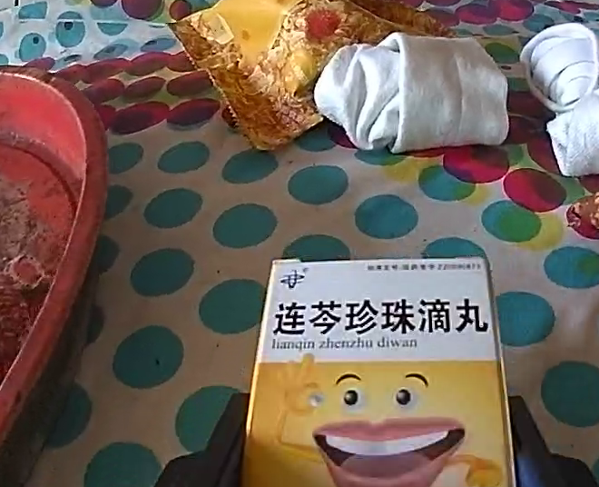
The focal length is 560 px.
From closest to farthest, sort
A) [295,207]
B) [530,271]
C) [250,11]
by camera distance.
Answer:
[530,271]
[295,207]
[250,11]

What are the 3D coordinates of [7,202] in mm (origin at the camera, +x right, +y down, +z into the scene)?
(-141, -20, 243)

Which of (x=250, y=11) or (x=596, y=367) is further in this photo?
(x=250, y=11)

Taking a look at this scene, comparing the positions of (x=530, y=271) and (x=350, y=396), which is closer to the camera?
(x=350, y=396)

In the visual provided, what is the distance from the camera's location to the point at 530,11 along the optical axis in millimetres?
358

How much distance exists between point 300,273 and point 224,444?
4.4cm

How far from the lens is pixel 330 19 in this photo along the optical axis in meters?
0.24

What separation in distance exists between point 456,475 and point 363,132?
17.0 cm

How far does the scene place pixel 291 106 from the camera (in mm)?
255

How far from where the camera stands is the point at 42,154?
26.8 centimetres

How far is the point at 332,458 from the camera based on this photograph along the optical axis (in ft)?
0.32

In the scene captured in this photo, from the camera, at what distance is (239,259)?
8.14 inches

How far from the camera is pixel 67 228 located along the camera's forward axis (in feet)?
0.73

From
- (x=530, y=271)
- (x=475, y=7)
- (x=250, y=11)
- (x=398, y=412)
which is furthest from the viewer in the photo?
(x=475, y=7)

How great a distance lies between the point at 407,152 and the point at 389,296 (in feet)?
0.46

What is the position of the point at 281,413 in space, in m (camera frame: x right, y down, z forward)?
(-0.004, 0.033, 0.104)

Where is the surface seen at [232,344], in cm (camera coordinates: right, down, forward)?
(-2.2, 3.3, 17.9)

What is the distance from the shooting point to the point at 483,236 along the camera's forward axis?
0.672 feet

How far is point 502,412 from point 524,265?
0.357ft

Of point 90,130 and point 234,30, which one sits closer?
point 90,130

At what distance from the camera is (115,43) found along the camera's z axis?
1.200ft

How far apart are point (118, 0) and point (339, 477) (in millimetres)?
365

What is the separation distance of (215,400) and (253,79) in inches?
6.73
